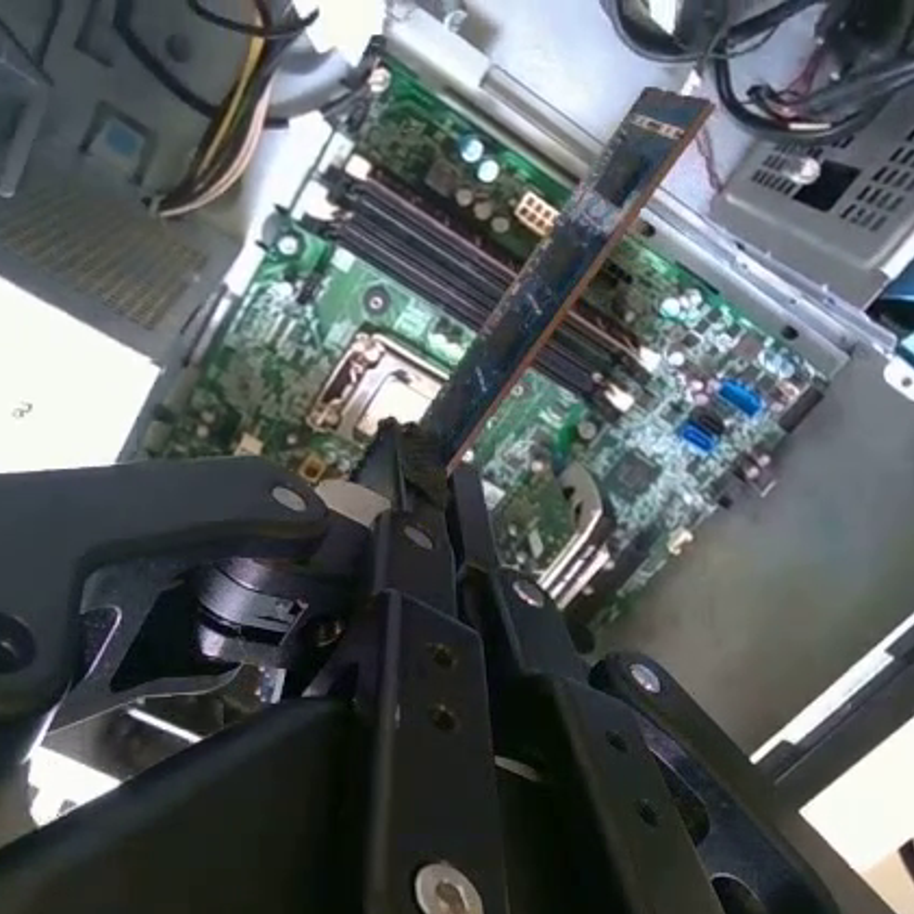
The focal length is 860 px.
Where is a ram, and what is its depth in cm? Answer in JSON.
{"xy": [574, 248], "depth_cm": 14.9}
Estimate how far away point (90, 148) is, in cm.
34.6
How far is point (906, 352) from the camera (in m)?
0.235
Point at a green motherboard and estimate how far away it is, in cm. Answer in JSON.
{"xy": [656, 457], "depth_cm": 40.5}
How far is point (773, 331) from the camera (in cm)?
38.3
